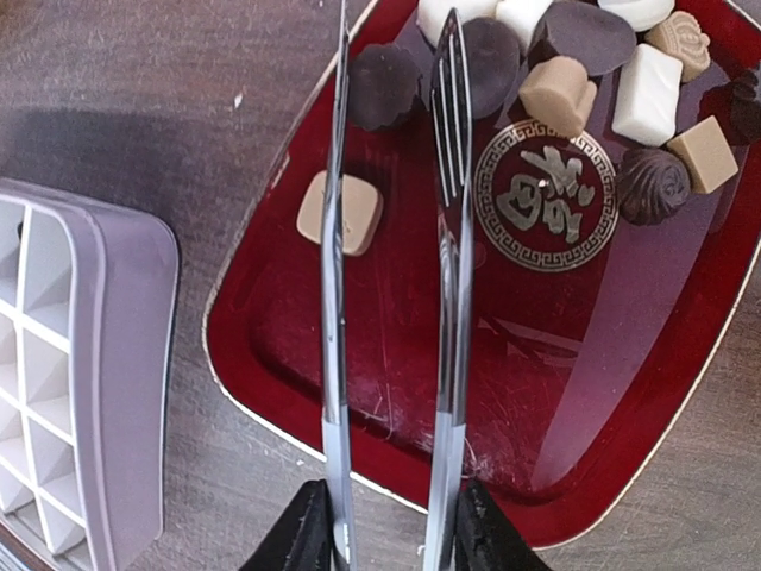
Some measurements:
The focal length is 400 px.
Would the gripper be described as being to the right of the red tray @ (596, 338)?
No.
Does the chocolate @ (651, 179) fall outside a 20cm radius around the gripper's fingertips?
No.
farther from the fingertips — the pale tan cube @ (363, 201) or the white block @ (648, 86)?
The white block.
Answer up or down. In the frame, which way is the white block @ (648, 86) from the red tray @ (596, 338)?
Up.
